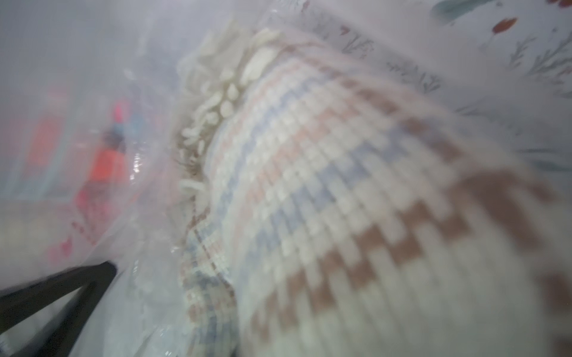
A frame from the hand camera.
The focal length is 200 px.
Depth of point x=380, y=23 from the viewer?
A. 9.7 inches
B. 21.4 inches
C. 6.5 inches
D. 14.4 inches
C
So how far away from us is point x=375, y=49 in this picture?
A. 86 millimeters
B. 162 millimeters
B
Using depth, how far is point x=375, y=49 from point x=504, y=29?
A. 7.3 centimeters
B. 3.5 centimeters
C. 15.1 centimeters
A
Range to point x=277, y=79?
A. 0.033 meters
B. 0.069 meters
B
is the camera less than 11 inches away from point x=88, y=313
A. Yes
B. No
A
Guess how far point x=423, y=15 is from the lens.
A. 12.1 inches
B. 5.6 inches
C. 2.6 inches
B
